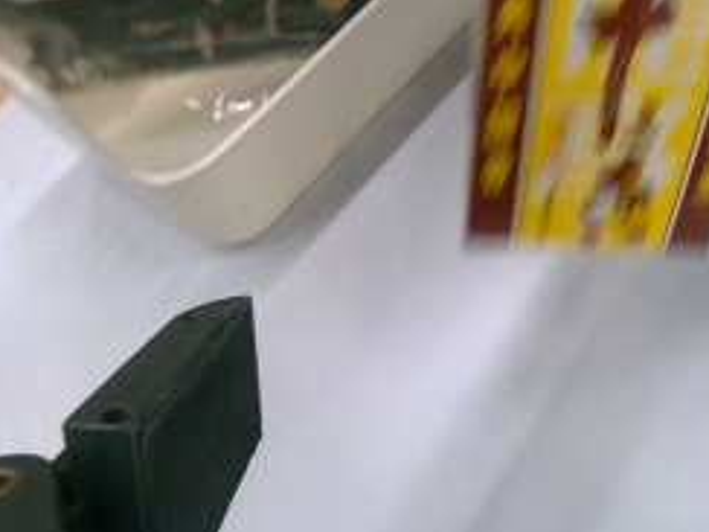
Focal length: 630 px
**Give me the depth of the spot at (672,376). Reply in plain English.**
The z-distance from the camera to the spot at (672,376) is 0.171 m.

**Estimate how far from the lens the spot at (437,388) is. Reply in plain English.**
Seen from the camera, the spot at (437,388) lies at a depth of 0.194 m.

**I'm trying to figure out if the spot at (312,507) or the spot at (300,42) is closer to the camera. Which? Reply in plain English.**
Of the spot at (300,42) and the spot at (312,507), the one nearer the lens is the spot at (312,507).

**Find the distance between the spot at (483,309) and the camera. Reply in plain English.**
By my estimate, the spot at (483,309) is 0.204 m from the camera.

